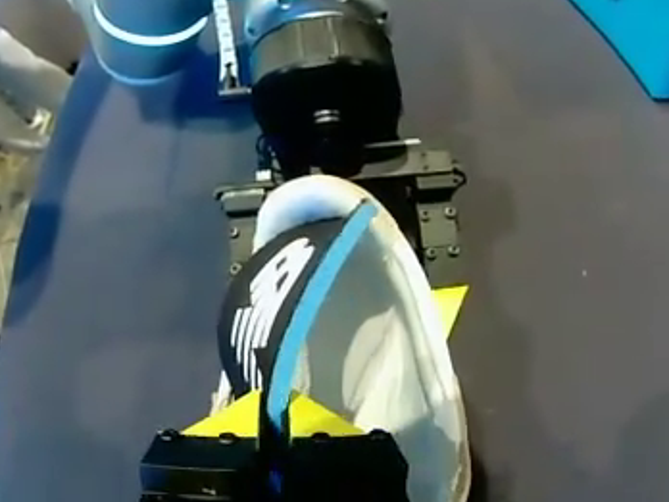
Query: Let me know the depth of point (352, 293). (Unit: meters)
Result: About 0.145 m.
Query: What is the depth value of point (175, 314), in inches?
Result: About 10.4 in.
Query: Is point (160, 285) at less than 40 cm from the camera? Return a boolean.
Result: True
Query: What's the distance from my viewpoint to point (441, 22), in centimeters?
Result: About 34.0 cm.
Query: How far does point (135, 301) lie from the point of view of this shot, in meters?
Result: About 0.275 m.
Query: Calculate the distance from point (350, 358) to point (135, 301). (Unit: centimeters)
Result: About 20.0 cm.
